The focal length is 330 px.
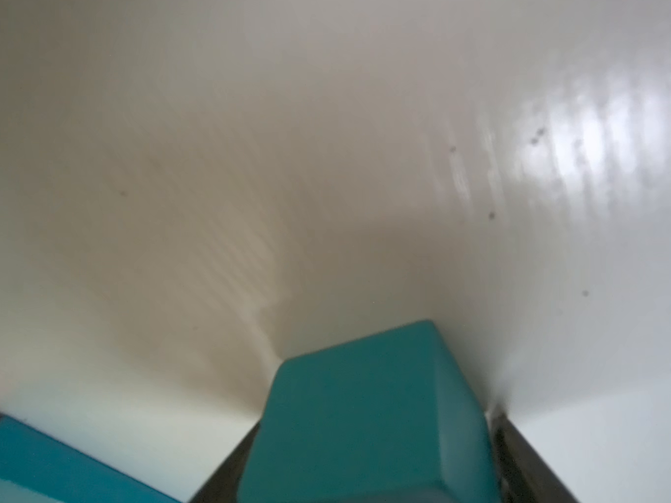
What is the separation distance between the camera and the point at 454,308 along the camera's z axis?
6.6cm

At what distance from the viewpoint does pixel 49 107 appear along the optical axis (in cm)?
5.6

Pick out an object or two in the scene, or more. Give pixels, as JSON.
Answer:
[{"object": "teal wedge", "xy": [362, 430]}]

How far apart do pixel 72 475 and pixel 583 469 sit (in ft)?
0.590

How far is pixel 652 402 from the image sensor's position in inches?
2.88

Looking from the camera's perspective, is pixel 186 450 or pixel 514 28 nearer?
pixel 514 28

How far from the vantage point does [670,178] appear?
0.042 m

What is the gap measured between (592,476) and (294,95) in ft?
0.459

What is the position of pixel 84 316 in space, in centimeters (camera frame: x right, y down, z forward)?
(-5.8, 1.4, 8.8)

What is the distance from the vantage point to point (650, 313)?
57mm

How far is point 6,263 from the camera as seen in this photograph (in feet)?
0.262

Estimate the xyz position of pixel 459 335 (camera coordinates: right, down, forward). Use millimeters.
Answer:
(28, 18, 70)

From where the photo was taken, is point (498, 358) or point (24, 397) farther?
point (24, 397)

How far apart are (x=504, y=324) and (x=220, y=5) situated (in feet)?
0.228

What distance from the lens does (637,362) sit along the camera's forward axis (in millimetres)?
66

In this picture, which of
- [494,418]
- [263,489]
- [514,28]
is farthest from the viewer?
[494,418]

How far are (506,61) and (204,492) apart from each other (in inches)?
3.54

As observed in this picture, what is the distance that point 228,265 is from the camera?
0.227ft
